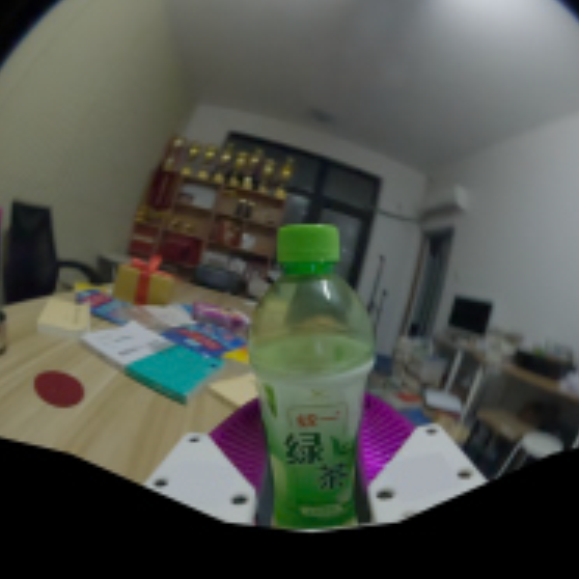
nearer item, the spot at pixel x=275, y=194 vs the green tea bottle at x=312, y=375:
green tea bottle at x=312, y=375
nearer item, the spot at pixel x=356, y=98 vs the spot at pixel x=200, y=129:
spot at pixel x=356, y=98
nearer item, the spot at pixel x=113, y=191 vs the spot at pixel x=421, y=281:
spot at pixel x=113, y=191
